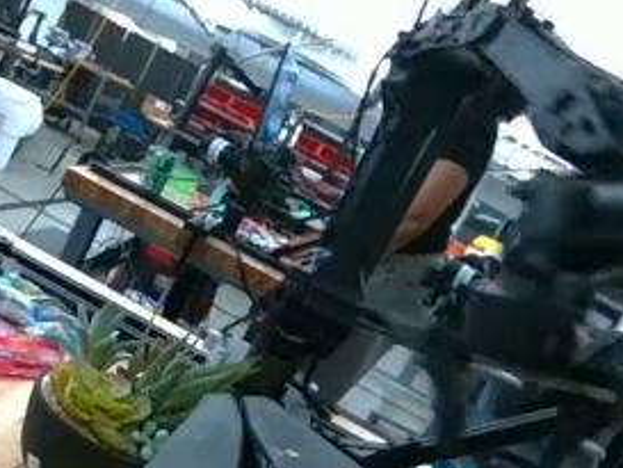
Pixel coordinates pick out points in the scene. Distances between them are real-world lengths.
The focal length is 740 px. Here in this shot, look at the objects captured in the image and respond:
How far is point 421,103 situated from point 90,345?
414 millimetres

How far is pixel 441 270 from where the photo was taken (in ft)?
6.77

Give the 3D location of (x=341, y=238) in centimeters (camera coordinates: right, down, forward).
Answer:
(2.6, 0.6, 73.5)

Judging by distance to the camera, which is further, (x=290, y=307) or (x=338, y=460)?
(x=290, y=307)

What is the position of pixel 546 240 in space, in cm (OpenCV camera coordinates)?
(14.5, 0.6, 50.2)

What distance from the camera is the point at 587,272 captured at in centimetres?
49.4

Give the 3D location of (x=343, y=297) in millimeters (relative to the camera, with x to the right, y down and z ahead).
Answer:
(28, 62, 727)

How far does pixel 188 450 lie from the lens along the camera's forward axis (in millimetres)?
81

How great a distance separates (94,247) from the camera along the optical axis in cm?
204.9

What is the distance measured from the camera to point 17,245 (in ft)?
2.70

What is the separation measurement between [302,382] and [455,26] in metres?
0.37

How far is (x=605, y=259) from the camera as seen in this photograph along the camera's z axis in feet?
1.57

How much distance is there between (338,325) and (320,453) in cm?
66.1

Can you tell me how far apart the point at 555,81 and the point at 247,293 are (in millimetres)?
1344

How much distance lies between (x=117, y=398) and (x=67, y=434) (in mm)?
39

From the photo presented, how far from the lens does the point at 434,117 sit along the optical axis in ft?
2.42

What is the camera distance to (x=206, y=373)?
1.549 feet

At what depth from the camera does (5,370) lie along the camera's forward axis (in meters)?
0.56

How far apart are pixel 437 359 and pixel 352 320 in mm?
201
